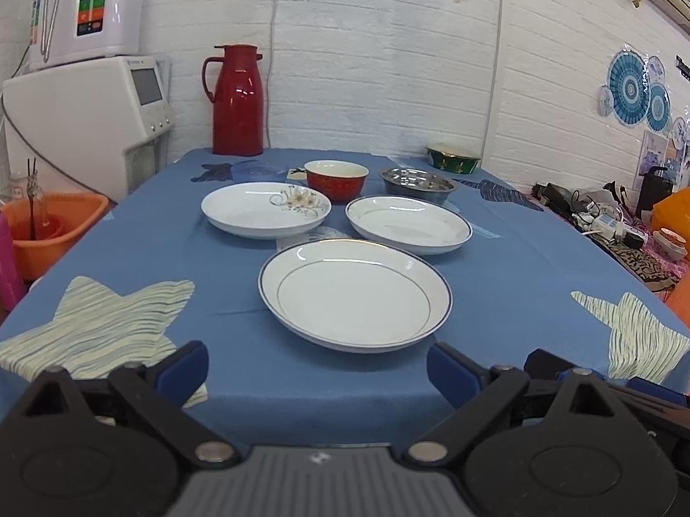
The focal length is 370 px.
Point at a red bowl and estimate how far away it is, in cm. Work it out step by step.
Location: (336, 180)
Edges: (306, 178), (364, 184)
Size in pixels = √((364 - 306)² + (184 - 178)²) = 58 px
Real size ≈ 9.5 cm
Depth = focal length · real size / size in pixels = 370 · 9.5 / 58 = 60.6 cm
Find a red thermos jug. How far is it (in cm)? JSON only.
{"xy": [237, 100], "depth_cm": 83.8}
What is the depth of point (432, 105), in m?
0.983
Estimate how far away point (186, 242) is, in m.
0.438
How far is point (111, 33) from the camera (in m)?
0.625
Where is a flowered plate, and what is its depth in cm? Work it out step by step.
Location: (266, 209)
Edges: (200, 204), (326, 216)
Size in pixels = √((326 - 200)² + (216 - 204)²) = 127 px
Real size ≈ 17.4 cm
Depth = focal length · real size / size in pixels = 370 · 17.4 / 127 = 50.7 cm
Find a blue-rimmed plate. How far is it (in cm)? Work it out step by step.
Location: (355, 295)
Edges: (258, 285), (451, 307)
Size in pixels = √((451 - 258)² + (307 - 285)²) = 194 px
Real size ≈ 17.4 cm
Depth = focal length · real size / size in pixels = 370 · 17.4 / 194 = 33.2 cm
